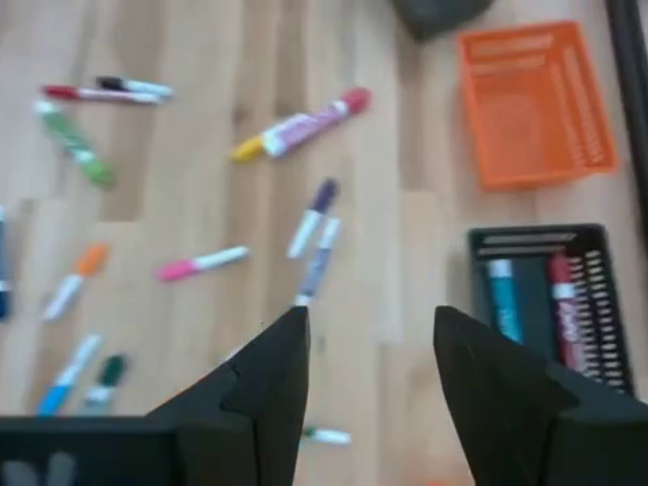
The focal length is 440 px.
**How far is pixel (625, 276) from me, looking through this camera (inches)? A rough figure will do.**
approximately 16 in

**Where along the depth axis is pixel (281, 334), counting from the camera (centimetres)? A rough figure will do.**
approximately 9 cm

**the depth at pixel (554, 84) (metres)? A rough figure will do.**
approximately 0.44 m

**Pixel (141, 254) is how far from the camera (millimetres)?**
approximately 439 mm

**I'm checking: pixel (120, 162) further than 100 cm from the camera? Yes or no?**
no

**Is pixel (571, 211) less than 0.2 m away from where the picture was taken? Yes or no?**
no

